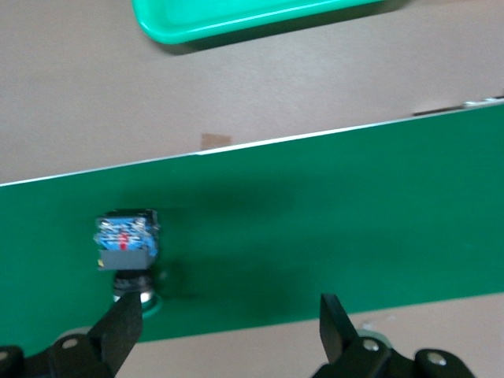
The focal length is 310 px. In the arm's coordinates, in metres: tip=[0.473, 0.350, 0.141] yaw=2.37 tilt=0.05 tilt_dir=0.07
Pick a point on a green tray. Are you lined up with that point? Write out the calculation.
Green tray: at (170, 21)
Where the gripper would land: (242, 251)
Gap right in the picture ≈ -0.065 m
Gap up in the picture ≈ 0.193 m
Picture right, in the arm's axes = (cos(yaw), sin(yaw)) = (cos(2.37), sin(2.37)) = (-0.717, 0.697)
Picture up, in the arm's axes = (-sin(yaw), cos(yaw)) = (-0.697, -0.717)
Move = gap right · picture right + gap up · picture up = -0.065 · (-0.717, 0.697) + 0.193 · (-0.697, -0.717) = (-0.088, -0.184) m
New position = tip + move = (0.473, 0.350) + (-0.088, -0.184) = (0.385, 0.166) m
Distance to move = √((-0.088)² + (-0.184)²) = 0.204 m
Lined up (within 0.02 m)? 0.204 ≥ 0.02, so no
